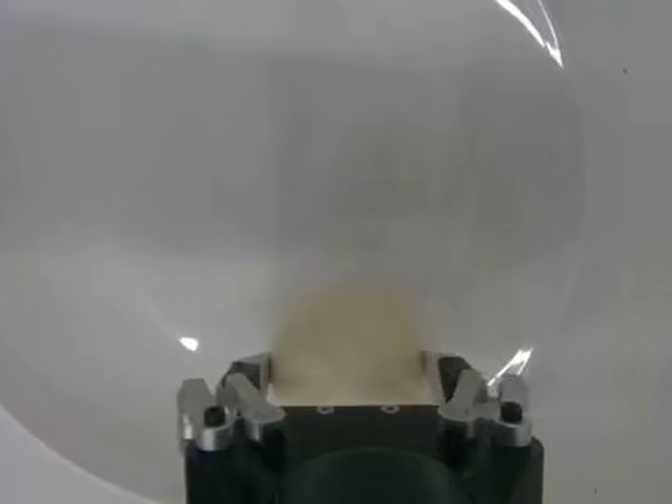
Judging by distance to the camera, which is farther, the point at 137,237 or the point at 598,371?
the point at 598,371

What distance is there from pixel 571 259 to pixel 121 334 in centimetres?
24.2

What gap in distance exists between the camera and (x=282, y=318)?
249 mm

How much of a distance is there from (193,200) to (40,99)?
8.0 centimetres

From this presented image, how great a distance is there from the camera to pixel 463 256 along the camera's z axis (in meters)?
0.24

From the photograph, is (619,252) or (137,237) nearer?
(137,237)

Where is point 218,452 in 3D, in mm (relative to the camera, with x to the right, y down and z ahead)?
(-38, 64, 142)

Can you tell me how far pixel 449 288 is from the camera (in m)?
0.24

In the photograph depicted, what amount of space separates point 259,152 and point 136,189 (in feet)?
0.20

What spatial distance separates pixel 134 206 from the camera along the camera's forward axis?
211 millimetres

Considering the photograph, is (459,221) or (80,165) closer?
(80,165)

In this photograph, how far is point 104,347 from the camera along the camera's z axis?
8.41 inches

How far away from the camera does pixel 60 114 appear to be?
202 mm

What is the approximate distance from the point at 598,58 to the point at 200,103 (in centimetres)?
21.5

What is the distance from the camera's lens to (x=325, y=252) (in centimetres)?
22.9

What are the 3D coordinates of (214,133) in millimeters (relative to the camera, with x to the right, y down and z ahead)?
(-58, -57, 216)

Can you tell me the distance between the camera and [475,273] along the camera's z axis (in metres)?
0.24
